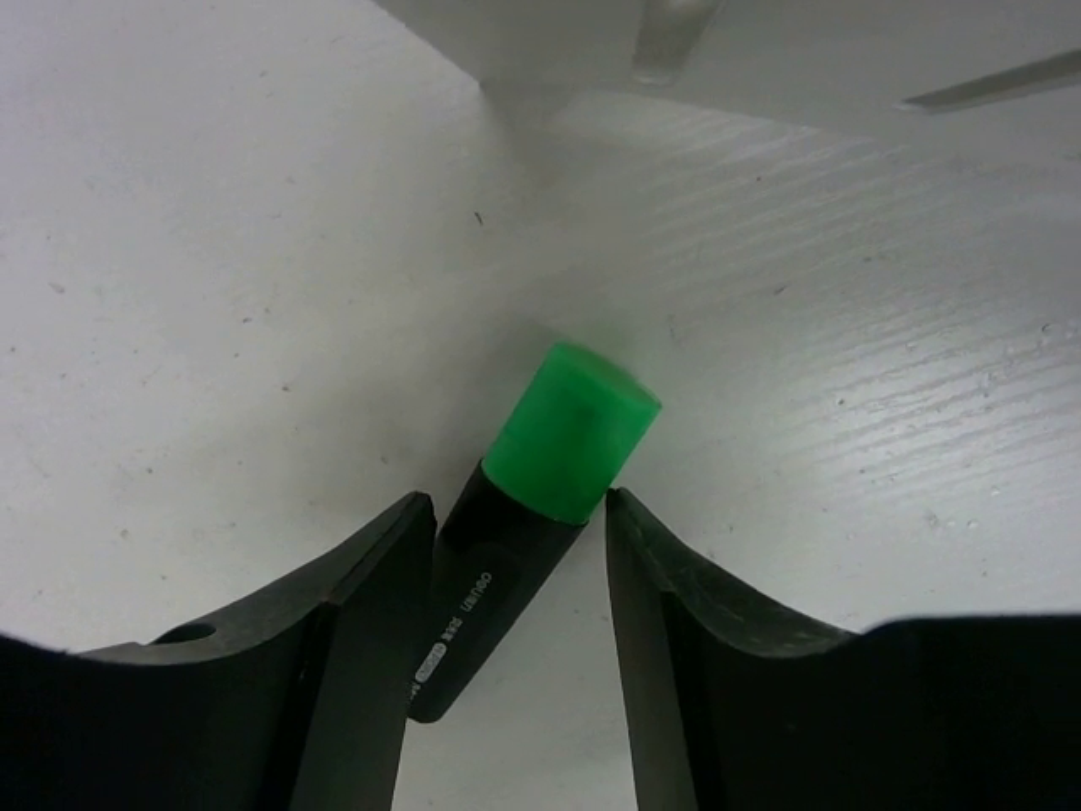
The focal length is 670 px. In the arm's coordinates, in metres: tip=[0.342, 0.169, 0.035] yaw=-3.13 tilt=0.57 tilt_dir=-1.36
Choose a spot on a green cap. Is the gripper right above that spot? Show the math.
Green cap: pixel (566, 431)
Spot straight below the gripper: (520, 496)
Error right in the picture ≈ 0.012 m
Error up in the picture ≈ 0.020 m
Picture right, in the arm's axes = (cos(yaw), sin(yaw)) = (cos(-3.13), sin(-3.13)) = (-1.000, -0.012)
Picture up, in the arm's axes = (-sin(yaw), cos(yaw)) = (0.012, -1.000)
Move = error right × picture right + error up × picture up = 0.012 × (-1.000, -0.012) + 0.020 × (0.012, -1.000) = (-0.012, -0.020) m
New position = tip + move = (0.342, 0.169) + (-0.012, -0.020) = (0.330, 0.149) m
Distance to move = √((-0.012)² + (-0.020)²) = 0.023 m
Lined up (within 0.02 m)? 0.023 ≥ 0.02, so no
